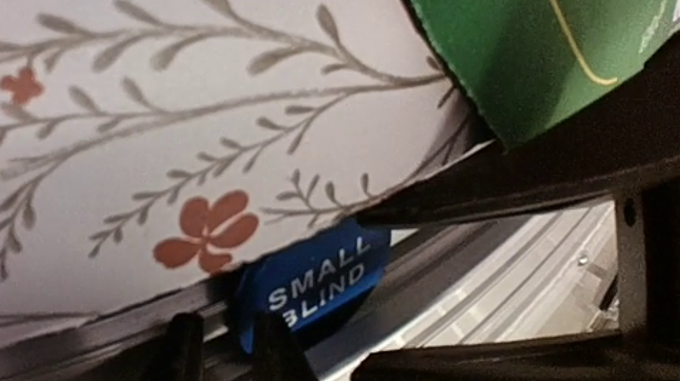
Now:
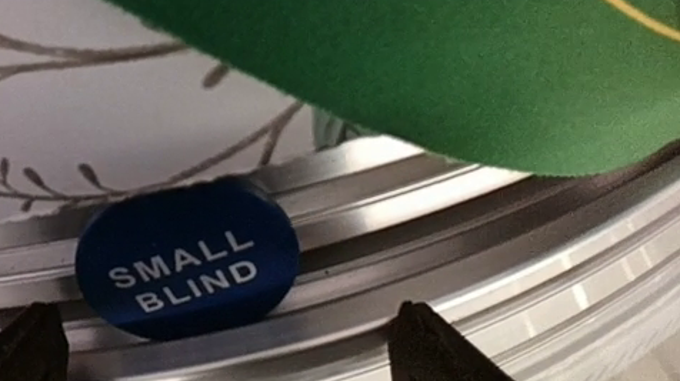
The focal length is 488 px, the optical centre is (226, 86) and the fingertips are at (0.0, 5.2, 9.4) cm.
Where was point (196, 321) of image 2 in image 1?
[317, 329]
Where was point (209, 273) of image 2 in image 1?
[336, 280]
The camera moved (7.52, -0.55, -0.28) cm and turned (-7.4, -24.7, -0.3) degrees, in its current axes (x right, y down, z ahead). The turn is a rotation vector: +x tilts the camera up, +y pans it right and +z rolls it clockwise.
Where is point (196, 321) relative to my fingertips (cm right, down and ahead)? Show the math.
Match in image 1: (317, 329)
Lens distortion: large, but it has little effect on this depth
With the camera's turn undone = (317, 329) rotated by (7.4, 24.7, 0.3) degrees = (555, 293)
Parallax in x = 555 - 196 = 359 px
Pixels from centre = 555 - 226 = 329 px
Depth = (focal length × move right - pixels from centre × move ahead) / parallax = (488 × 7.52 - 329 × (-0.28)) / 359 = (3669.76 - (-92.12)) / 359 = 3761.88 / 359 = 10.5 cm
Right of the camera ≈ -0.7 cm
Down from the camera ≈ 5.5 cm
From the fingertips = (right, down, depth) - fingertips = (-0.7, 5.5, 10.5) - (0.0, 5.2, 9.4) = (-0.7, 0.3, 1.1) cm
Is that point where the fingertips would close? maybe
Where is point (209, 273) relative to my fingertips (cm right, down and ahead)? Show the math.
Match in image 1: (336, 280)
Lens distortion: large, but it has little effect on this depth
With the camera's turn undone = (336, 280) rotated by (7.4, 24.7, 0.3) degrees = (585, 244)
Parallax in x = 585 - 209 = 376 px
Pixels from centre = 585 - 226 = 359 px
Depth = (focal length × move right - pixels from centre × move ahead) / parallax = (488 × 7.52 - 359 × (-0.28)) / 376 = (3669.76 - (-100.52)) / 376 = 3770.28 / 376 = 10.0 cm
Right of the camera ≈ -0.4 cm
Down from the camera ≈ 4.0 cm
From the fingertips = (right, down, depth) - fingertips = (-0.4, 4.0, 10.0) - (0.0, 5.2, 9.4) = (-0.4, -1.2, 0.6) cm
Is that point where the fingertips would close? maybe
